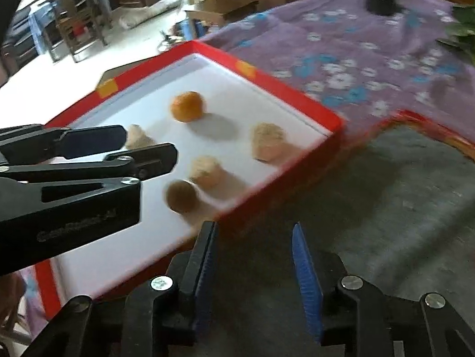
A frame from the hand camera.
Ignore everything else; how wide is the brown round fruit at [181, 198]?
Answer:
0.9 inches
